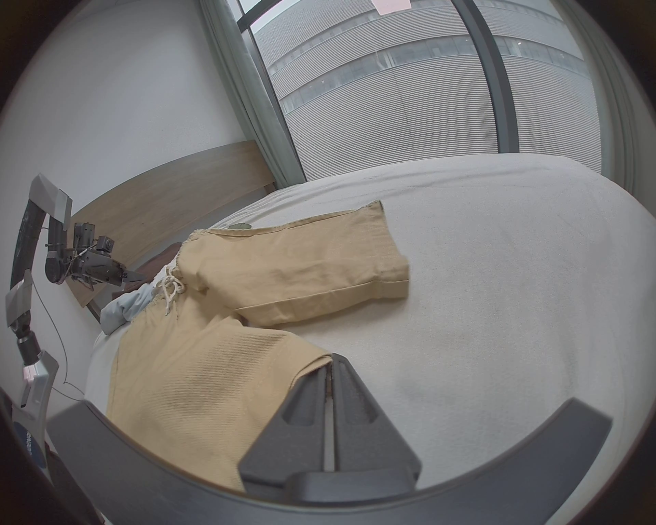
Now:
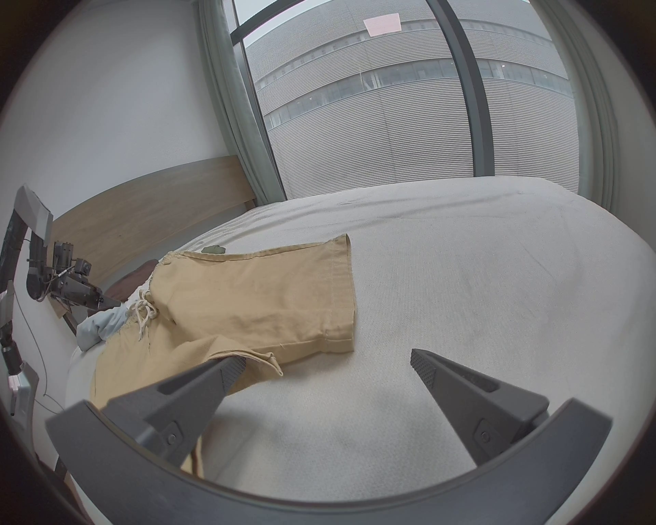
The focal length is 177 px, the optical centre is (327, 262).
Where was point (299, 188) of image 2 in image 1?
[319, 170]
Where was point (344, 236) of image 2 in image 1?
[378, 202]
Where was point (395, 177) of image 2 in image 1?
[415, 156]
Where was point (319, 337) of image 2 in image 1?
[374, 279]
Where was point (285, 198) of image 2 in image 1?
[305, 180]
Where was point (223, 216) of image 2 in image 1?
[244, 201]
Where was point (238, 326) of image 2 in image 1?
[281, 278]
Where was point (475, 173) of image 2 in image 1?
[499, 150]
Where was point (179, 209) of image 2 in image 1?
[200, 195]
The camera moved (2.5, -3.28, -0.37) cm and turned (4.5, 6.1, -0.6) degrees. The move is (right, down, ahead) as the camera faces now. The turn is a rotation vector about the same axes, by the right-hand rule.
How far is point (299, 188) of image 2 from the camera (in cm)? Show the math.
Same point in image 1: (319, 170)
Lens distortion: too large to triangulate
Depth by eye ~ 127.1 cm
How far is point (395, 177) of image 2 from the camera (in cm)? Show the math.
Same point in image 1: (415, 156)
Lens distortion: too large to triangulate
Depth by eye ~ 99.4 cm
